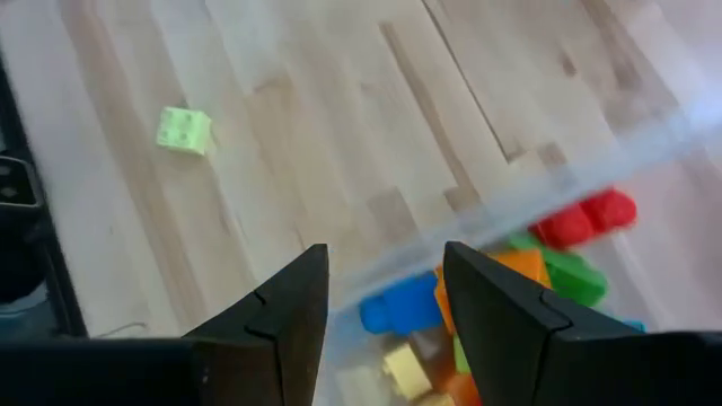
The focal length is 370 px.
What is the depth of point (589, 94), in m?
0.299
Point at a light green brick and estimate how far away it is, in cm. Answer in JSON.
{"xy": [184, 129], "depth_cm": 29.0}
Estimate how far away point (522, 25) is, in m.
0.310
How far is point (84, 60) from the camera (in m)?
0.325
